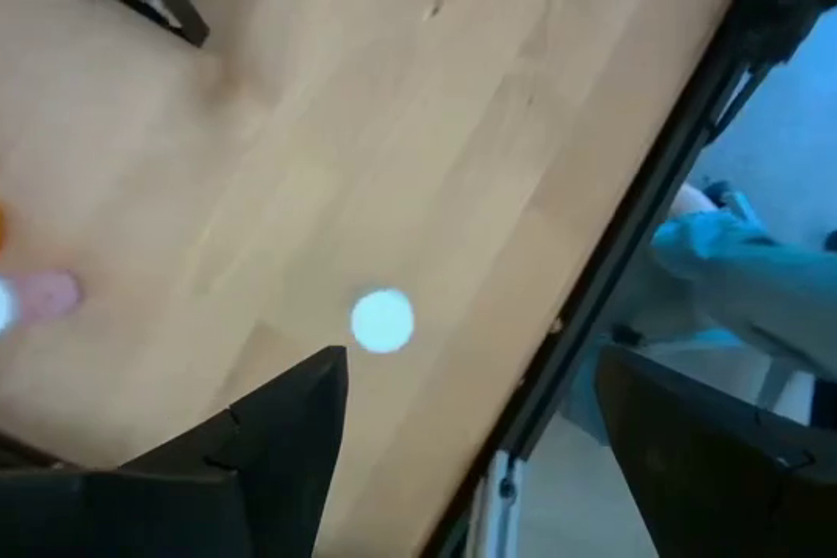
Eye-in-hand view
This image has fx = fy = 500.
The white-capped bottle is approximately 1 inch in width.
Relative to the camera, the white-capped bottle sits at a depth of 8 inches.
